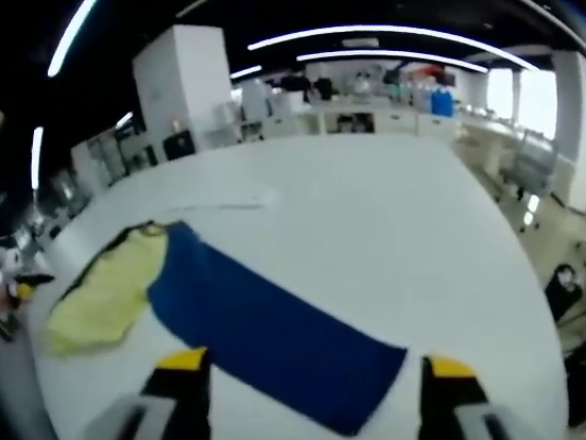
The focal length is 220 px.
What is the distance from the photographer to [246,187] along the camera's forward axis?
0.493 meters

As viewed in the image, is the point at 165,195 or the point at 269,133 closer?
the point at 165,195

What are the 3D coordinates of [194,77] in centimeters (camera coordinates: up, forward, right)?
(195.9, 233.5, -133.6)

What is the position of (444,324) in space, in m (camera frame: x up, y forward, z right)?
(-0.094, 0.155, 0.141)

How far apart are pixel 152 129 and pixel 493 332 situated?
12.278 feet

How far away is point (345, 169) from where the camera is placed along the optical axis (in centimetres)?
47.7

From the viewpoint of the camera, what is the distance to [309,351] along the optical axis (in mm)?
168

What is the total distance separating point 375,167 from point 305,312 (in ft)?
1.243

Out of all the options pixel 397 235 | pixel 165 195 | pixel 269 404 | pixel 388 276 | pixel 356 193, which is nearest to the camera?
pixel 269 404

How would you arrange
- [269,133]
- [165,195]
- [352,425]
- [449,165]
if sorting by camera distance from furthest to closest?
[269,133], [165,195], [449,165], [352,425]

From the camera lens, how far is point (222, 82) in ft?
9.066

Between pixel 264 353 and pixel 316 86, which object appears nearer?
pixel 264 353

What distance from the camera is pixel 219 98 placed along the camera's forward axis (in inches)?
109.28

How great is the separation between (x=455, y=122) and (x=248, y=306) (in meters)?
2.370

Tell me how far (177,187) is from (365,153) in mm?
571

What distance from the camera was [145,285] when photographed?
0.270 meters

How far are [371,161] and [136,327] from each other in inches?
22.27

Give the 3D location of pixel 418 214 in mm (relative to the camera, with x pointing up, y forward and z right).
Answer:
(14, 300, 190)

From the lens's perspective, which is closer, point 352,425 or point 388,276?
point 352,425

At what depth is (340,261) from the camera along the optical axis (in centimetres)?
25.3

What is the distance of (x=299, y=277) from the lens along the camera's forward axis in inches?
9.63

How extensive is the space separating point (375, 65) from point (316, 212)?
6016 mm

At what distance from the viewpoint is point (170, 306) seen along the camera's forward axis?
0.238m
